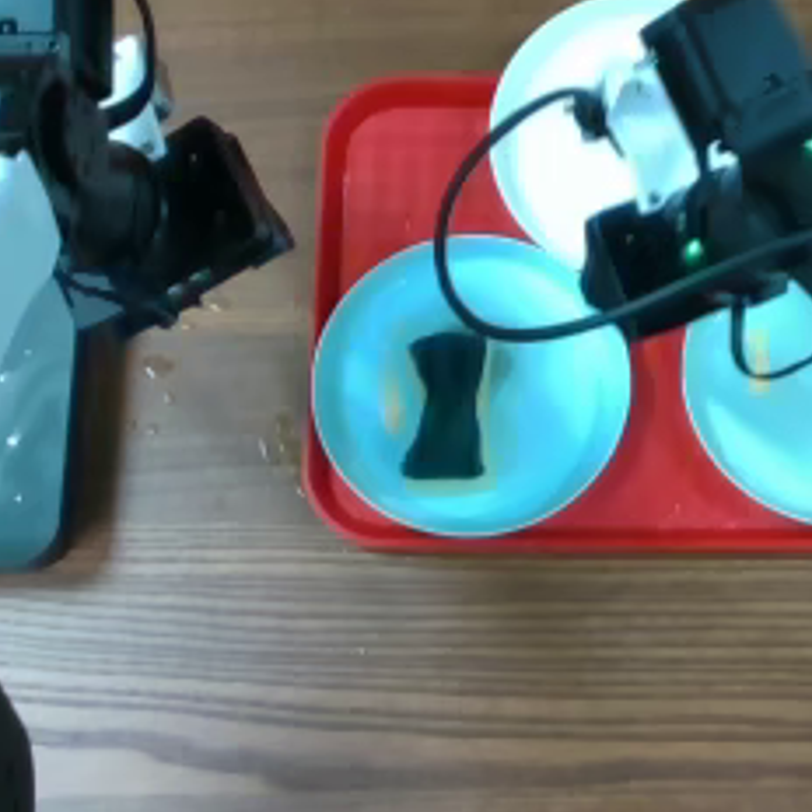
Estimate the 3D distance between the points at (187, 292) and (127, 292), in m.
0.027
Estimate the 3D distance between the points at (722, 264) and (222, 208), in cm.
23.2
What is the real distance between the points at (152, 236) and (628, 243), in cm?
22.0
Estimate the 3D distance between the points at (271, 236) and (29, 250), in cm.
20.0
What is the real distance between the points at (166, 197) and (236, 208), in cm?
3.5
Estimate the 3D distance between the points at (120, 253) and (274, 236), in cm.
8.0
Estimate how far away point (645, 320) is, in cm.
76.2
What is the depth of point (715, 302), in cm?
78.0
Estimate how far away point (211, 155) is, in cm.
74.2
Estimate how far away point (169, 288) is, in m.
0.747
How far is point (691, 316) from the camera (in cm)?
77.3
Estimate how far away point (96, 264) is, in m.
0.700
